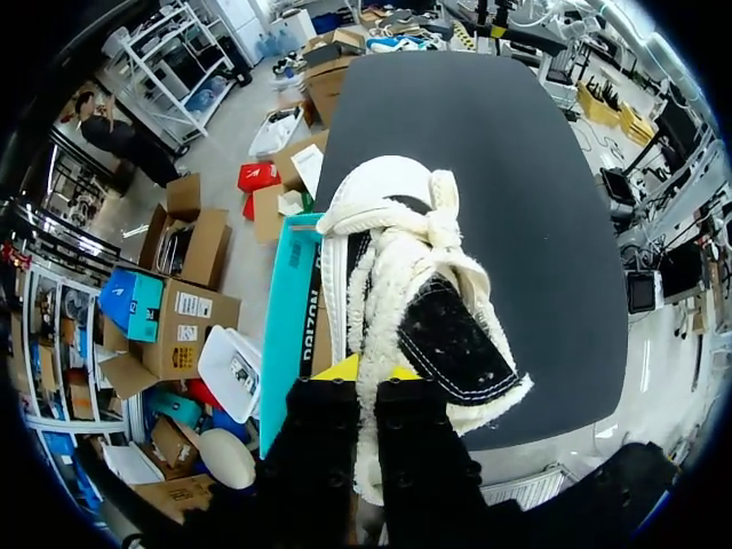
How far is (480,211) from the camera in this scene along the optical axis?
1.355ft

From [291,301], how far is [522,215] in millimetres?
438

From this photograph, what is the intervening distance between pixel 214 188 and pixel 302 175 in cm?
147.3

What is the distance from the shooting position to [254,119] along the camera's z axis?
6.173 feet

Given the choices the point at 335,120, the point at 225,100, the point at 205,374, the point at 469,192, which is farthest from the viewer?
the point at 225,100

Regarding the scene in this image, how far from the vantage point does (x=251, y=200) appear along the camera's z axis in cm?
140.0

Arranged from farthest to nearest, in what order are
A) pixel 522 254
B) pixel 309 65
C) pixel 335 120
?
pixel 309 65
pixel 335 120
pixel 522 254

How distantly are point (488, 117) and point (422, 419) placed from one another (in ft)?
2.169

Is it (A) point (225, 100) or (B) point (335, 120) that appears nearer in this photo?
(B) point (335, 120)

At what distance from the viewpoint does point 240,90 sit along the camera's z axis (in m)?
2.256

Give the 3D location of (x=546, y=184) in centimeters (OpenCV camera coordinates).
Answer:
(38.5, -18.2, 39.8)

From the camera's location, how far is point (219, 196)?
1657 mm

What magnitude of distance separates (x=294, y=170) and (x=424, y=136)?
27.38 inches

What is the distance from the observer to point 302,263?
1.168ft

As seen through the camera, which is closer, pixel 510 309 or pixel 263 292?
pixel 510 309

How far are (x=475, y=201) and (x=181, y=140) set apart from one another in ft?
11.317

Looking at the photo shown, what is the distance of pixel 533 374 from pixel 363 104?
2.451 ft

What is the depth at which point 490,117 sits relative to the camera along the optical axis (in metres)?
0.472

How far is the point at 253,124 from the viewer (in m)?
1.854

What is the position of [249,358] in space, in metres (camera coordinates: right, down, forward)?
(-0.516, 0.393, 0.911)

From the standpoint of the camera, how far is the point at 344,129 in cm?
54.3

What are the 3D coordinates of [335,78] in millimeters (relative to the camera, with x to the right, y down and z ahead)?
(-192, -1114, 1086)

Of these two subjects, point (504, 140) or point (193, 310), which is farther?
point (193, 310)
